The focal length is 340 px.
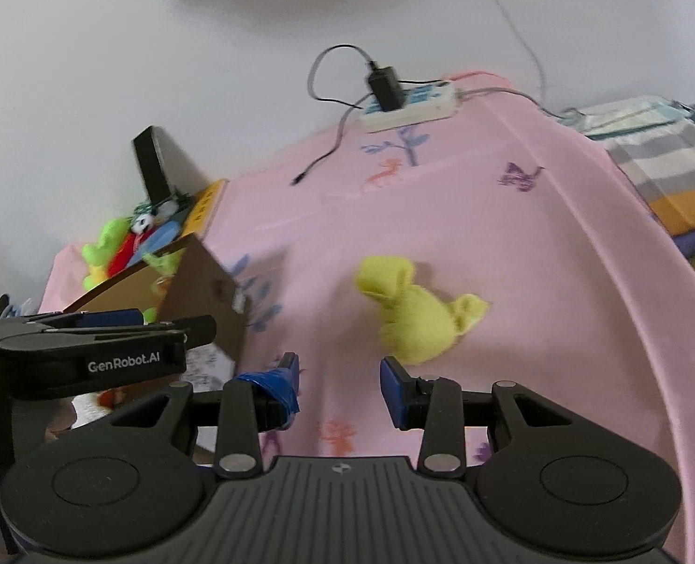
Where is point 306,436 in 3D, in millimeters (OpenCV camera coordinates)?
(-31, 119, 249)

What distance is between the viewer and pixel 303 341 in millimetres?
313

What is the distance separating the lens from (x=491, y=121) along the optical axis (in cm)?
41.9

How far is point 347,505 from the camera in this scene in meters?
0.047

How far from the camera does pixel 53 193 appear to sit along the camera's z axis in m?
0.639

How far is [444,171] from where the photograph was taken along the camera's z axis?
392mm

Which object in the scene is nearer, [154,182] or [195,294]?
[195,294]

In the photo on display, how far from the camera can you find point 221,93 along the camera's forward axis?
21.87 inches

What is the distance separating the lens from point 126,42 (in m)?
0.442

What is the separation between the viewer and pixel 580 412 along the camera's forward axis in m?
0.172

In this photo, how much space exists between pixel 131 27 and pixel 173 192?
0.356m

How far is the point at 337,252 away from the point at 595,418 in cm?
29.3

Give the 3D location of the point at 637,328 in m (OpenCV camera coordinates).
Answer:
(0.202, 0.033, 0.180)

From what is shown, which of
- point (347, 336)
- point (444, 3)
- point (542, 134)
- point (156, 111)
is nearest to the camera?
point (347, 336)

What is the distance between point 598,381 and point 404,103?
1.550 feet

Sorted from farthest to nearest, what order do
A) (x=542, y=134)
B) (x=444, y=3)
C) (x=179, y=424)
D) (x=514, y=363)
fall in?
(x=444, y=3) > (x=542, y=134) > (x=514, y=363) > (x=179, y=424)

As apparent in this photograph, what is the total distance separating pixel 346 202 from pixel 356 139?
0.184 m

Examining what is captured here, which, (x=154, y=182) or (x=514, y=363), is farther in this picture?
(x=154, y=182)

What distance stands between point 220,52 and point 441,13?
40.0 centimetres

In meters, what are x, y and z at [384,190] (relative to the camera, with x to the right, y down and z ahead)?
(0.045, -0.111, 0.415)

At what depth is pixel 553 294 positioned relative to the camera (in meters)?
0.233

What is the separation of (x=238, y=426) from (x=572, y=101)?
82.1 cm

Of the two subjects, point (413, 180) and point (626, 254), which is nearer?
point (626, 254)
